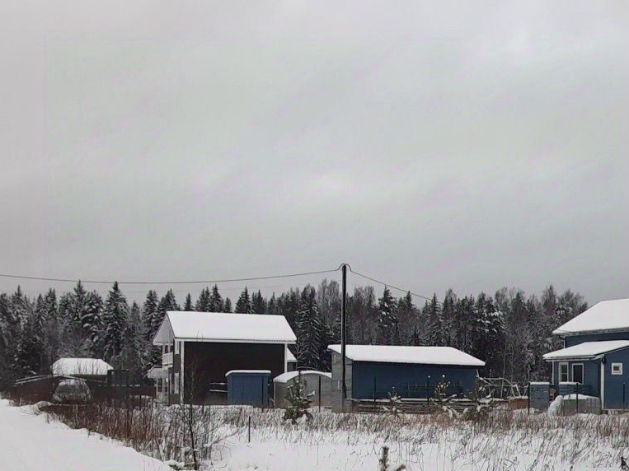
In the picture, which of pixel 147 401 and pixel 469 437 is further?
pixel 147 401

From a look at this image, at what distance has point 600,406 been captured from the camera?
133 feet

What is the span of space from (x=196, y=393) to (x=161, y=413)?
4170 millimetres

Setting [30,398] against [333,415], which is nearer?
[333,415]

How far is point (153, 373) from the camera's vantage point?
57.3 metres

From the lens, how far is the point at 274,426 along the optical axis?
2370 cm

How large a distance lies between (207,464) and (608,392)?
31.2 m

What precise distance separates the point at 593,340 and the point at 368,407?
1376 cm

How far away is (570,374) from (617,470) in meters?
32.5

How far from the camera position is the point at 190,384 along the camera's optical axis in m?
18.3

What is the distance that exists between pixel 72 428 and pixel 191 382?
8.87 meters

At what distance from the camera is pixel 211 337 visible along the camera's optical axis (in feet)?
174

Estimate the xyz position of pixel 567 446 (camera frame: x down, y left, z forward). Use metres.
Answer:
(4.34, -5.19, 17.73)

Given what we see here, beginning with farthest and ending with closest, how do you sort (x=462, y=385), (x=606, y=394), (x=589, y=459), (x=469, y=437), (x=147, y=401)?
(x=462, y=385) → (x=606, y=394) → (x=147, y=401) → (x=469, y=437) → (x=589, y=459)

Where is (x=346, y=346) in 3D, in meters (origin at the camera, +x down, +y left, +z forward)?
(6.43, -1.86, 50.41)

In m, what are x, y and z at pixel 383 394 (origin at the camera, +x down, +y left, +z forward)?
(9.30, -4.06, 50.87)

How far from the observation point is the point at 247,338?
2136 inches

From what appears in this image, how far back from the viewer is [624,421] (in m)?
23.5

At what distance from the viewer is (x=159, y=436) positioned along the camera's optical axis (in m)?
18.5

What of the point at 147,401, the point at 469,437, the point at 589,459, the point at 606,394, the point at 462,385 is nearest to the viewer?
the point at 589,459

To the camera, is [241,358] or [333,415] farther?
[241,358]

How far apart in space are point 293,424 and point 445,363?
28502 millimetres

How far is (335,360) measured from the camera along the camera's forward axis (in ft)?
176
